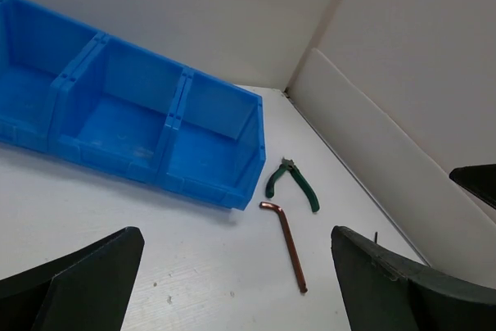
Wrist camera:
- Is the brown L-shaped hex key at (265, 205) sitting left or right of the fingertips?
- It's right for the brown L-shaped hex key at (265, 205).
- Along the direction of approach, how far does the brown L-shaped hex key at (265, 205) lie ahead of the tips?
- That'd be 28.2 centimeters.
